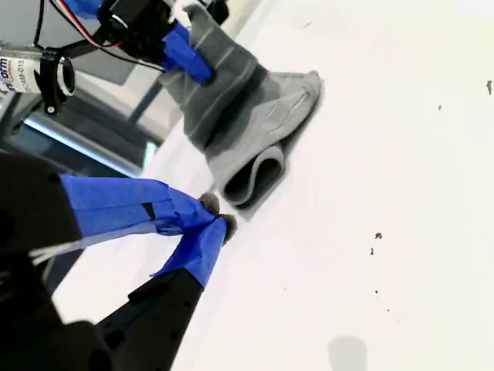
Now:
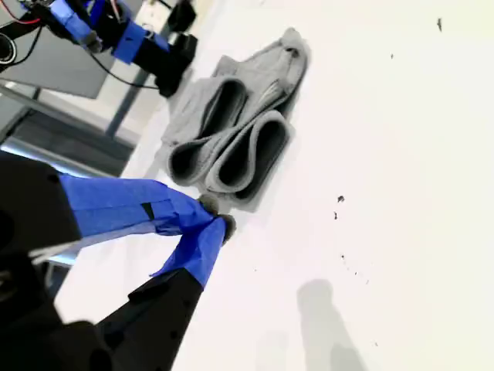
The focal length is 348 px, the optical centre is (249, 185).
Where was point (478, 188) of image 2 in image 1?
out of view
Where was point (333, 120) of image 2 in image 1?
[377, 158]
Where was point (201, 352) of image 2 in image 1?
[223, 358]
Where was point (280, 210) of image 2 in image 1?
[315, 235]
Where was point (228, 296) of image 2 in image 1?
[254, 308]
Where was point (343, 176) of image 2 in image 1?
[382, 215]
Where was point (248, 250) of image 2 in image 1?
[279, 267]
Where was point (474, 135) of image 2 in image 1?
out of view
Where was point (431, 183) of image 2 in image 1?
[471, 239]
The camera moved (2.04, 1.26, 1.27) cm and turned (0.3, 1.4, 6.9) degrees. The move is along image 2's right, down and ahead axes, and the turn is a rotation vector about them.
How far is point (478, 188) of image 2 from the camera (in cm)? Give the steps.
In image 1: out of view, so can't triangulate
Depth ≈ 11.9 cm
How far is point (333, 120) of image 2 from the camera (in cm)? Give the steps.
In image 1: (377, 158)
Lens distortion: small
With the camera's turn undone = (377, 158) rotated by (-0.3, -1.4, -6.9) degrees = (363, 146)
Parallax in x = 363 - 333 = 30 px
Pixels from centre = 363 - 249 = 114 px
Depth = (focal length · move right - pixels from centre · move ahead) / parallax = (348 · 2.04 - 114 · 1.27) / 30 = (709.92 - 144.78) / 30 = 565.14 / 30 = 18.8 cm
